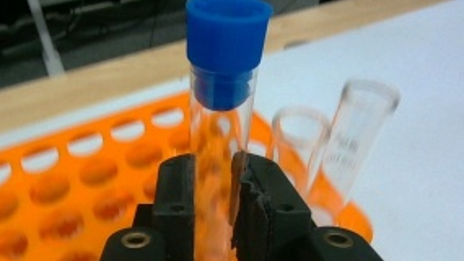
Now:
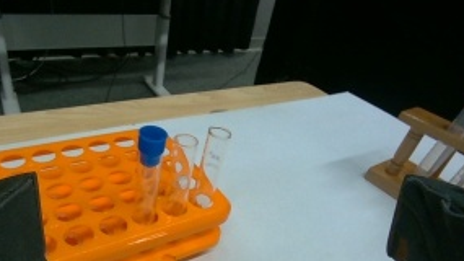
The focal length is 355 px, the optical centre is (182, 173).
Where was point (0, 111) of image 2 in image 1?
[45, 73]
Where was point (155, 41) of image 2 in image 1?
out of view
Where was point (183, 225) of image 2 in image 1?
out of view
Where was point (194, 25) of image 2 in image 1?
out of view
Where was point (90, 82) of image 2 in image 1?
[132, 28]
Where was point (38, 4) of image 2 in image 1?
out of view
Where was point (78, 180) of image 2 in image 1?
[96, 200]
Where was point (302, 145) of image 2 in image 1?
[436, 82]
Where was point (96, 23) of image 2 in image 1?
out of view
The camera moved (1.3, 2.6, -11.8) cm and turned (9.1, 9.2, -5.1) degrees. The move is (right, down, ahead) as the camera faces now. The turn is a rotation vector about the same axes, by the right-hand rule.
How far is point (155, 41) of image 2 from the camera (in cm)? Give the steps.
Match in image 1: out of view, so can't triangulate
Estimated depth ≈ 179.9 cm
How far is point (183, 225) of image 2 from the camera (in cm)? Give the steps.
Match in image 1: out of view, so can't triangulate
Estimated depth ≈ 24.1 cm
